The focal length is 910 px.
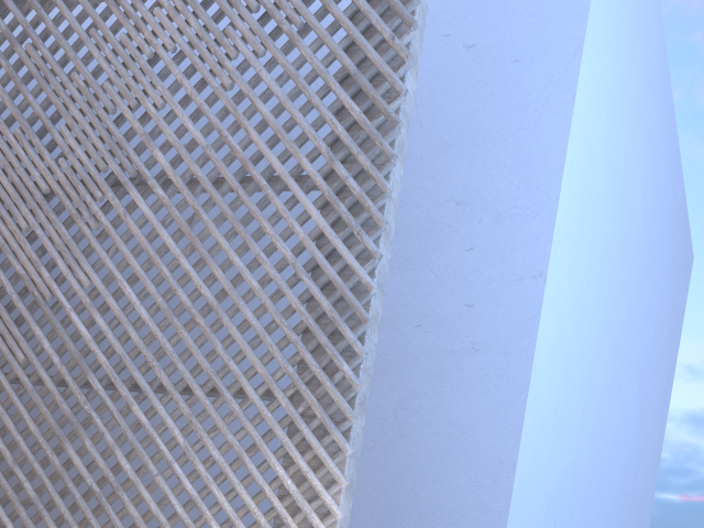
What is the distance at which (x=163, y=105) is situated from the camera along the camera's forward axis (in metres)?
3.91

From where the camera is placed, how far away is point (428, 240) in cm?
451

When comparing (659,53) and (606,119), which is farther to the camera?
(659,53)

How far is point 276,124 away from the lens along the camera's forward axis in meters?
3.70

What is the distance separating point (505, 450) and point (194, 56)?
1.94 metres

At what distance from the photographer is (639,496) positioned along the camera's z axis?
745 centimetres

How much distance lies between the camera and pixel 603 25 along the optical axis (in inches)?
192

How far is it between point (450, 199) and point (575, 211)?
587 mm

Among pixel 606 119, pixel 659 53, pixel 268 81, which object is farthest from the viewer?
pixel 659 53

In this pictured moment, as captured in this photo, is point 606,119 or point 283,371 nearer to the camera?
point 283,371

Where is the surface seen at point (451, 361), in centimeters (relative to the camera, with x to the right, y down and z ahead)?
(45, 41, 423)

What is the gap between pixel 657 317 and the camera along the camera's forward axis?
735 centimetres

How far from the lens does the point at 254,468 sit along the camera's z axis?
3.23 metres

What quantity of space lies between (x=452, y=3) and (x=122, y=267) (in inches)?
81.2

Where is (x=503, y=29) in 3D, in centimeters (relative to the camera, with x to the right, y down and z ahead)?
(65, -94, 476)

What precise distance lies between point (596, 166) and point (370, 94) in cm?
175

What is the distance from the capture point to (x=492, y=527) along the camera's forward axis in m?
3.85

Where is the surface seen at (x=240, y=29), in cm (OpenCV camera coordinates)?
(-42, -79, 390)

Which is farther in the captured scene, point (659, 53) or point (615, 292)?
point (659, 53)

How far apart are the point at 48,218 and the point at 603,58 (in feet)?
8.69

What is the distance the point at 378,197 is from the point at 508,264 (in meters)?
0.99

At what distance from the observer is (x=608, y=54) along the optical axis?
504 cm

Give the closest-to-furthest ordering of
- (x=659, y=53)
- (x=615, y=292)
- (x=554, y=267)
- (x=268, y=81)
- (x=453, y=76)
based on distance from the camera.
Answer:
(x=268, y=81), (x=554, y=267), (x=453, y=76), (x=615, y=292), (x=659, y=53)
